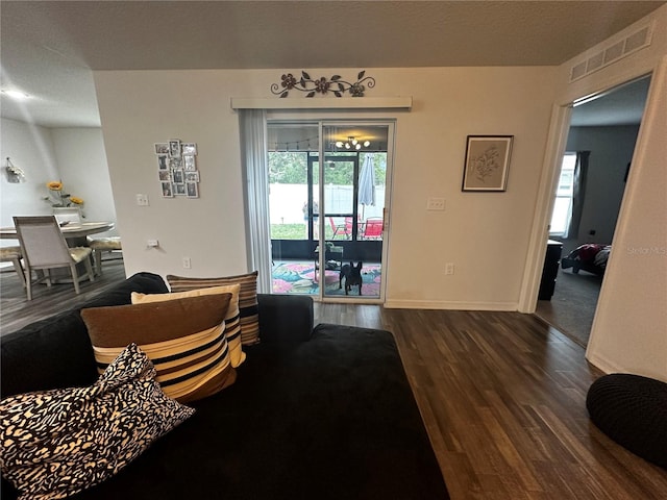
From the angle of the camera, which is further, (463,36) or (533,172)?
(533,172)

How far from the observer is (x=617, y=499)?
1.17 m

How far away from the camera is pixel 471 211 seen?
2840mm

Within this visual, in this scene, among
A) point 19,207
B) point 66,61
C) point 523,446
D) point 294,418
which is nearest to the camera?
point 294,418

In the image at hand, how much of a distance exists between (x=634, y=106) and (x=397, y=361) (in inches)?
185

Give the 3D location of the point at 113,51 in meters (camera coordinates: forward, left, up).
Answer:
(2.28, 1.87, 1.68)

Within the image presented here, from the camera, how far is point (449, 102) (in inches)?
103

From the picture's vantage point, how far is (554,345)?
2.33 m

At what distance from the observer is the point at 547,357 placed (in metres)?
2.16

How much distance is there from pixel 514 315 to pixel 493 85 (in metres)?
2.33

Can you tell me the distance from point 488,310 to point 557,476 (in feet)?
6.32

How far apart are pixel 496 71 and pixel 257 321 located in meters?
3.03

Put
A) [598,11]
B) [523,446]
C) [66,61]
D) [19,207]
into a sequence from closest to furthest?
[523,446] → [598,11] → [66,61] → [19,207]

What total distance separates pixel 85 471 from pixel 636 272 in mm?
2971

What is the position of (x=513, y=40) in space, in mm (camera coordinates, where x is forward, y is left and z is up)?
(2061, -1373, 1604)

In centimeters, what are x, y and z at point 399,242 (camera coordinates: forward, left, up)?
(296, -72, 9)

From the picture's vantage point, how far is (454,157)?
2729 mm

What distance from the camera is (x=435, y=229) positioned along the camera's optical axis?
9.55ft

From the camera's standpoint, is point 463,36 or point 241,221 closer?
point 463,36

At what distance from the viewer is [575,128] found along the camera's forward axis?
15.9ft

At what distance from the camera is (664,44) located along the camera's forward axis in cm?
167

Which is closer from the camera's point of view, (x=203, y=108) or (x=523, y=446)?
(x=523, y=446)

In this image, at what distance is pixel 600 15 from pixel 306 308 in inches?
106
